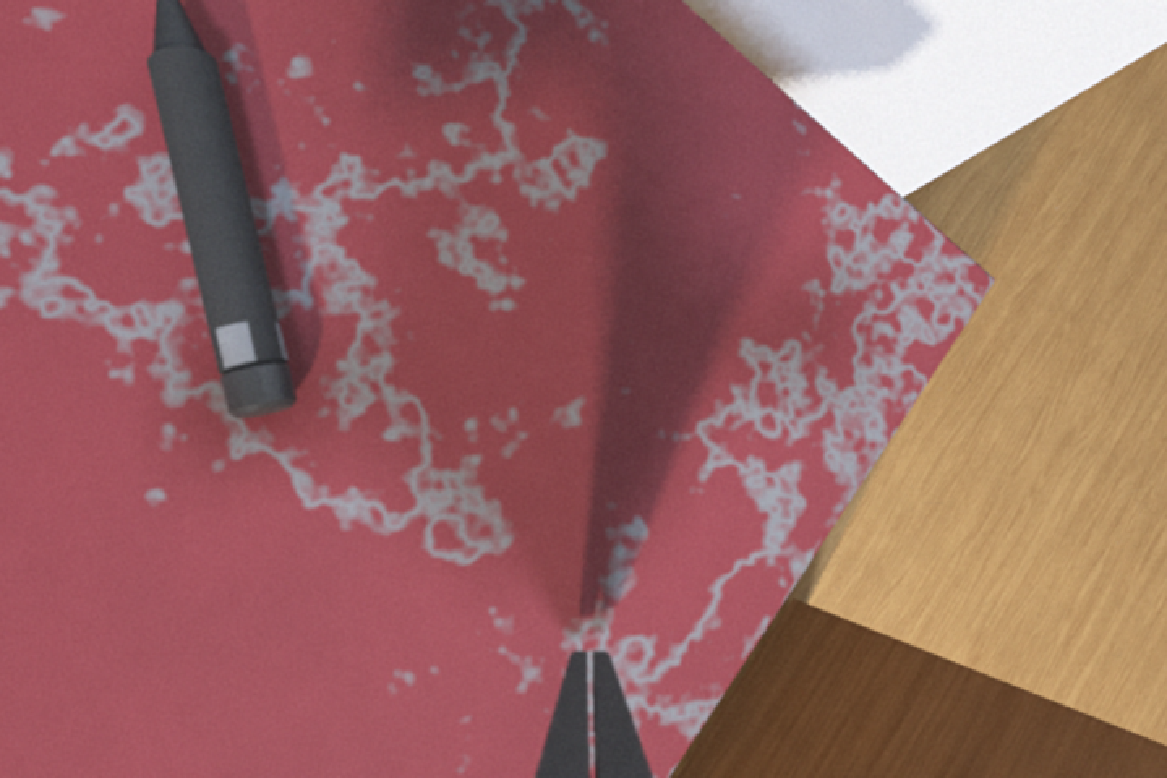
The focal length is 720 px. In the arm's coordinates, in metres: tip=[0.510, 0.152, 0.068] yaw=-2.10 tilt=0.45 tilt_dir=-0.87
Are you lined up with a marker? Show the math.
Marker: at (218, 219)
Where the gripper would land: (583, 651)
Error right in the picture ~ -0.070 m
Error up in the picture ~ 0.080 m
Picture right, in the arm's axes = (cos(yaw), sin(yaw)) = (cos(-2.10), sin(-2.10)) = (-0.505, -0.863)
Picture up, in the arm's axes = (-sin(yaw), cos(yaw)) = (0.863, -0.505)
Move = error right * picture right + error up * picture up = -0.070 * (-0.505, -0.863) + 0.080 * (0.863, -0.505) = (0.104, 0.020) m
Goal = tip + move = (0.510, 0.152) + (0.104, 0.020) = (0.614, 0.172) m
Distance to move = sqrt(0.104**2 + 0.020**2) = 0.106 m
Lined up (within 0.02 m)? 0.106 >= 0.02, so no
